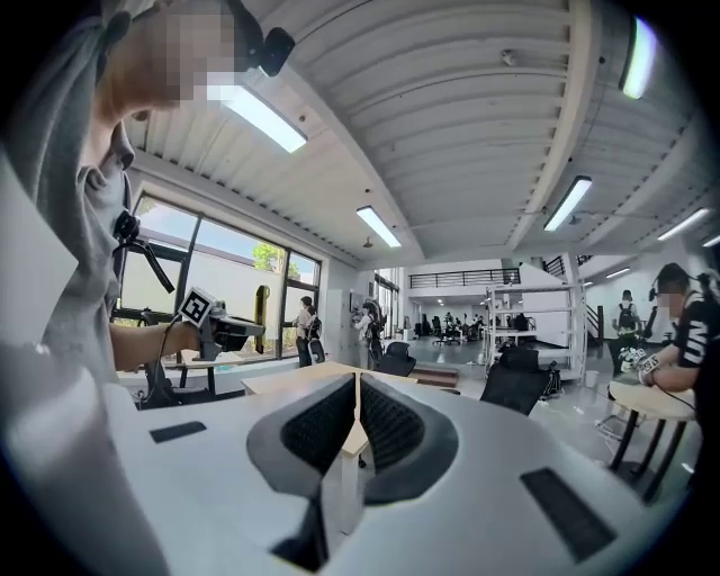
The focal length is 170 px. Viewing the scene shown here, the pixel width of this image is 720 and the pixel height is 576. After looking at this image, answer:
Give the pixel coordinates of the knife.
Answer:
(261, 307)

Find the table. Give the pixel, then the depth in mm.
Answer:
(295,379), 1219 mm

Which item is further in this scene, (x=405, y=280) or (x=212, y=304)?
(x=405, y=280)

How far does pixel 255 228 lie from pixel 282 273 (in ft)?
3.331

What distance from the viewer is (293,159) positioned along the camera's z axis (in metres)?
1.541

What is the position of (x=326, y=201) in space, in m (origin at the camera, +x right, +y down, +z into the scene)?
(-0.443, -1.291, 2.330)

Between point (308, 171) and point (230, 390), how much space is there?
3135 mm

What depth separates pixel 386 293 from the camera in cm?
509.7

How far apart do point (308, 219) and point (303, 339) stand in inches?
83.63

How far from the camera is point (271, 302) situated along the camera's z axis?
2.993 metres

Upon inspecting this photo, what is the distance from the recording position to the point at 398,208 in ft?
6.845

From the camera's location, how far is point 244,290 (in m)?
2.561

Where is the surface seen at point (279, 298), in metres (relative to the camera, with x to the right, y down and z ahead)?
(-1.500, 0.178, 3.141)

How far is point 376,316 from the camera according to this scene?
3.520 metres

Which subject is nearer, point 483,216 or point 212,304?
point 212,304

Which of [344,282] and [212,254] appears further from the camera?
[344,282]

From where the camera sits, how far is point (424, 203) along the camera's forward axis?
7.209ft

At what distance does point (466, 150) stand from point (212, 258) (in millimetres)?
3503

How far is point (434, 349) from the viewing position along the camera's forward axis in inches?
197.53
